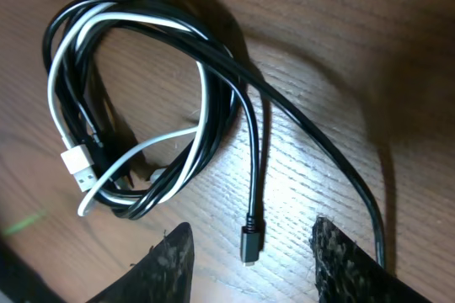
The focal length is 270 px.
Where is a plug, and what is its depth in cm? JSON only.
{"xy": [76, 156], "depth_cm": 15.6}
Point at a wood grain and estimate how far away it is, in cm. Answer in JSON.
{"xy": [396, 68], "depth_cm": 10.3}
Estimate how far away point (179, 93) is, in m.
0.15
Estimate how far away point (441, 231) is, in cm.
11.5
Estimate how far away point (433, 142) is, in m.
0.11
